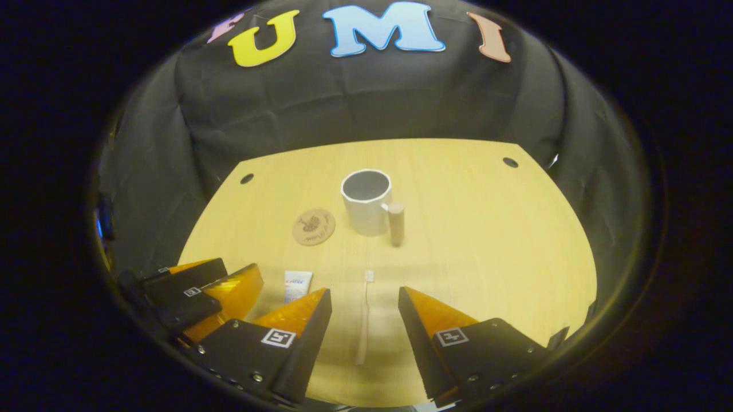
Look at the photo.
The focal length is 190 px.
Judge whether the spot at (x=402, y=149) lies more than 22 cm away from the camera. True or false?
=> True
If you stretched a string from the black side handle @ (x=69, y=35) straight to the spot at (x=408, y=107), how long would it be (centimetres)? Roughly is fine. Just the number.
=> Black side handle not found
